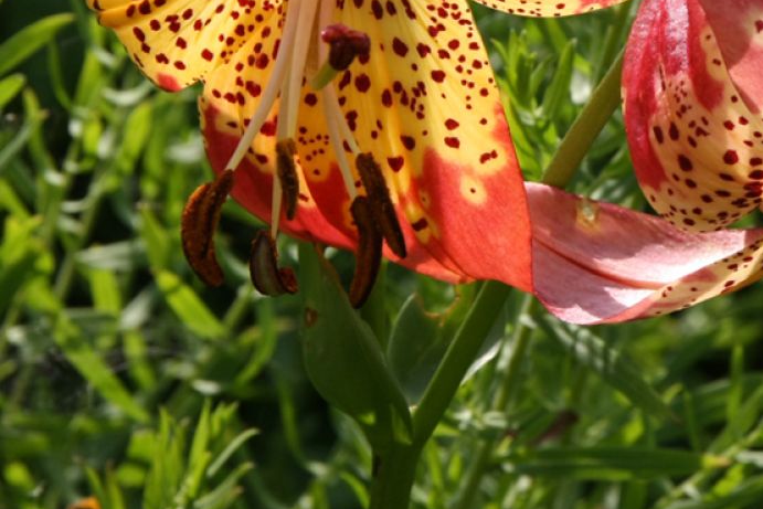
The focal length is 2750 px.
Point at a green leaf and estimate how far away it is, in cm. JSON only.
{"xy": [346, 350], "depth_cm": 40.2}
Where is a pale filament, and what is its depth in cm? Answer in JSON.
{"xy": [299, 24], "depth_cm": 42.2}
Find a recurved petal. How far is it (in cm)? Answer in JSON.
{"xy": [432, 105], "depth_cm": 42.8}
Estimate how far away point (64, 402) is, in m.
0.539
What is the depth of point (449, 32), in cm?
43.2
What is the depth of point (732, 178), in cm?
41.4
